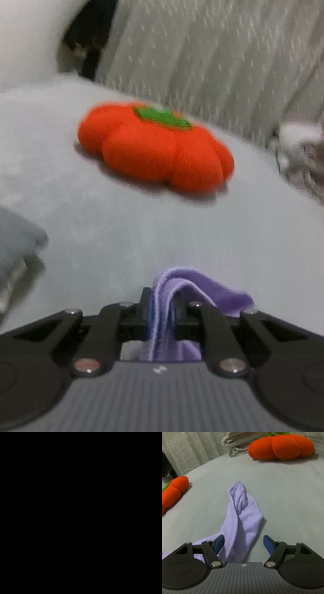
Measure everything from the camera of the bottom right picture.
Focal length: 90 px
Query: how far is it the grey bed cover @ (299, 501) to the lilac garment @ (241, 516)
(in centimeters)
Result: Approximately 13.1 cm.
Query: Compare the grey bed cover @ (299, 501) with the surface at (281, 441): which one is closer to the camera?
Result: The grey bed cover @ (299, 501).
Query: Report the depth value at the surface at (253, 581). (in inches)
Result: Approximately 1.6 in.
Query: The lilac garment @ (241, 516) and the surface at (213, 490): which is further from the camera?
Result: The surface at (213, 490).
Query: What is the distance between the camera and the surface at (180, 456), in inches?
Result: Approximately 65.8 in.
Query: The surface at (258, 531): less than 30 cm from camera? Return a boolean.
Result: True
